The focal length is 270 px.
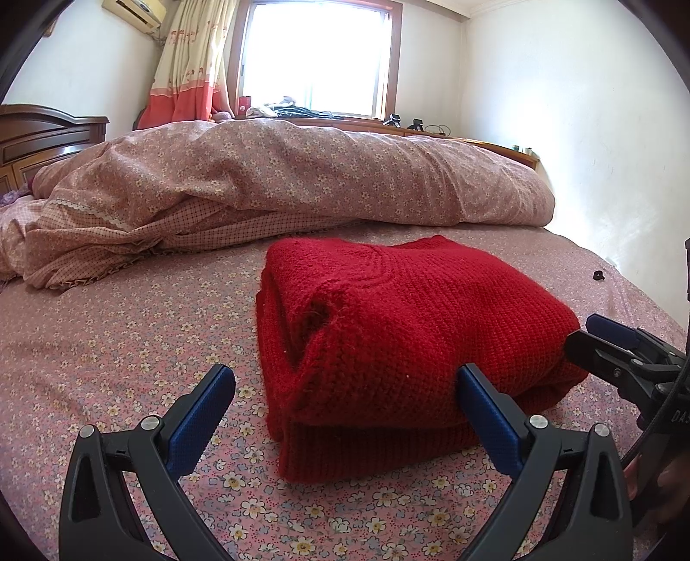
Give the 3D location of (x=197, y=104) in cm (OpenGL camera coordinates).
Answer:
(-115.1, 144.0, -143.6)

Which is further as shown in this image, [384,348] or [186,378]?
[186,378]

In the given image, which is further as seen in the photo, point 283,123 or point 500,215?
point 500,215

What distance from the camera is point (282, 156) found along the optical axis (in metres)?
0.295

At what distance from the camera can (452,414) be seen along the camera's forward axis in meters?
0.097

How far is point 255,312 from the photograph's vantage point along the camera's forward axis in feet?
0.736

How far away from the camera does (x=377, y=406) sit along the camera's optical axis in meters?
0.086

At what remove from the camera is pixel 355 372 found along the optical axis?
0.084 m

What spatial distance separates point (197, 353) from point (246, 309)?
2.52 inches

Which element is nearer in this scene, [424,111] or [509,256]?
[509,256]

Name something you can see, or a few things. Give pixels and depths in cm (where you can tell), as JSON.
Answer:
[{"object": "flowered bed sheet", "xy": [108, 345]}, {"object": "red knitted sweater", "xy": [397, 315], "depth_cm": 10.0}, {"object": "rolled pink flowered quilt", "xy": [280, 177], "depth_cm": 29.9}]

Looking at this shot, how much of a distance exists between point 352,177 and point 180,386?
31.1cm

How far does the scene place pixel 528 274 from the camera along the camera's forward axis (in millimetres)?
326

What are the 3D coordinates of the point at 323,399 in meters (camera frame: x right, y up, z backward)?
(-0.007, -0.036, -0.082)

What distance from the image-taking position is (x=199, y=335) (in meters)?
0.192

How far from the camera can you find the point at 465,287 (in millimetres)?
130

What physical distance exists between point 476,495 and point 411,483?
0.039 m

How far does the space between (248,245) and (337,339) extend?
287mm
